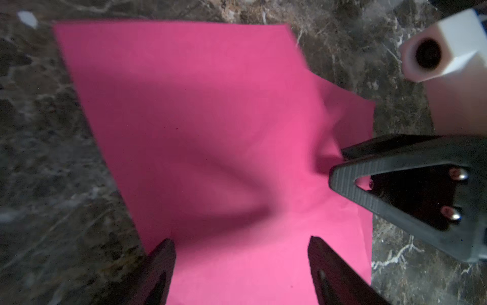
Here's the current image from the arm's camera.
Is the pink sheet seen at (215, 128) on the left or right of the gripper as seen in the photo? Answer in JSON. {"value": "left"}
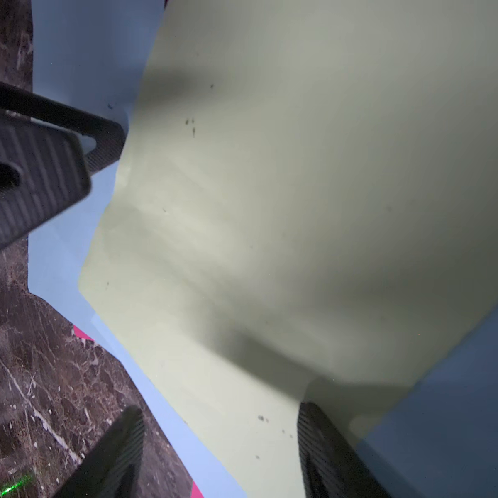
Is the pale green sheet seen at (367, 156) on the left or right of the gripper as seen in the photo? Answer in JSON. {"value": "right"}
